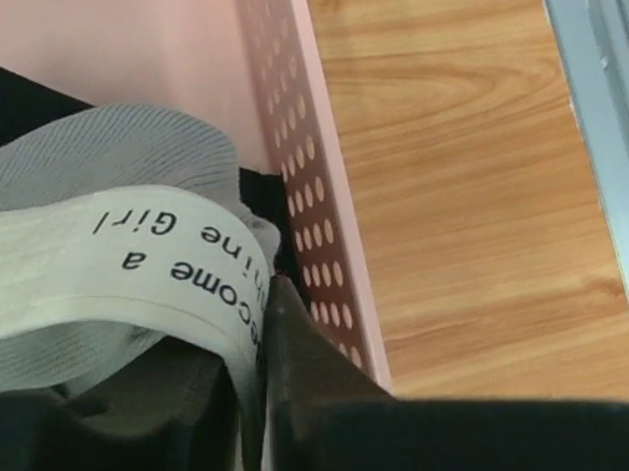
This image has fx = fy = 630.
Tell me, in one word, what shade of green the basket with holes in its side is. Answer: Pink
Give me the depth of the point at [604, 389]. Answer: Approximately 31.0 cm
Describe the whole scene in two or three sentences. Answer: A grey ribbed garment with a white printed waistband is held by a dark gripper at the bottom of the view, over a pink basket with rows of holes in its side. To the right of the basket is a surface with a light wood grain, and a bluish-grey strip runs along the right edge.
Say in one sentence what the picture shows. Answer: The picture shows a dark gripper holding a grey ribbed garment with a white lettered band above a pink perforated basket on a wood-grain surface.
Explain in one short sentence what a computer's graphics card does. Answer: A graphics card processes and produces the images shown on a computer's display.
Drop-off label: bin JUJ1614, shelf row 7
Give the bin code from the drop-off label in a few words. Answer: Bin JUJ1614
